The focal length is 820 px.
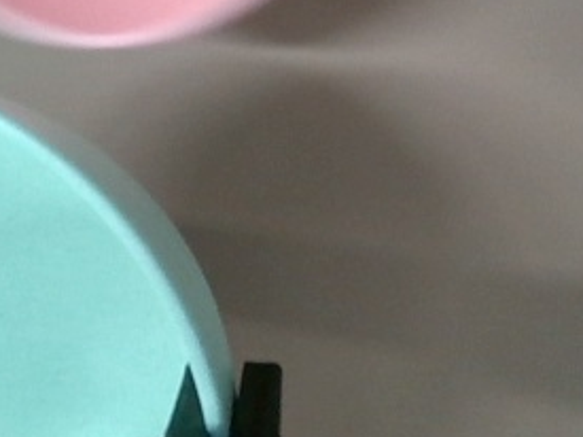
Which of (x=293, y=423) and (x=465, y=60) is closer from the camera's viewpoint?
(x=465, y=60)

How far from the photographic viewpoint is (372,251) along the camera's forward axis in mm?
229

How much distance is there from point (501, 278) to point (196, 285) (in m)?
0.105

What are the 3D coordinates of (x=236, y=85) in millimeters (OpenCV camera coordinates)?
(-15, -37, 224)

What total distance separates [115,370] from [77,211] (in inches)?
1.42

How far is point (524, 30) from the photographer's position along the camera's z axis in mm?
192

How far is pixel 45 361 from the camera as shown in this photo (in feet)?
0.600

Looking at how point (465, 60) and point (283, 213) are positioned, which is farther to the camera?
point (283, 213)

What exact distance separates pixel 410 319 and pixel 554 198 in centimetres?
5.3

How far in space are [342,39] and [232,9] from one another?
0.204ft

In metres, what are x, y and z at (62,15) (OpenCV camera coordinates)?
(-0.051, -0.045, 0.177)

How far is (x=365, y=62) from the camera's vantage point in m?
0.209

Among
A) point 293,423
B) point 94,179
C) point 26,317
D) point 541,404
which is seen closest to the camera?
point 94,179

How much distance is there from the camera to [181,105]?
0.232m

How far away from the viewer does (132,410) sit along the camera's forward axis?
181 millimetres

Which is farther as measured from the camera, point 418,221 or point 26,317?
point 418,221

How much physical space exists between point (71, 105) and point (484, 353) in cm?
13.9

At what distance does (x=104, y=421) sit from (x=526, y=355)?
0.111 meters

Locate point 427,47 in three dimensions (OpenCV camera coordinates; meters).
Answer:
(0.034, -0.043, 0.202)

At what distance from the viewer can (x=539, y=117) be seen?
0.199 meters

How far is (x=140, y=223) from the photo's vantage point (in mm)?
134

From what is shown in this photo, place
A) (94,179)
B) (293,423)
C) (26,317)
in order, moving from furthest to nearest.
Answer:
(293,423)
(26,317)
(94,179)

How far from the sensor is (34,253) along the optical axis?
174mm
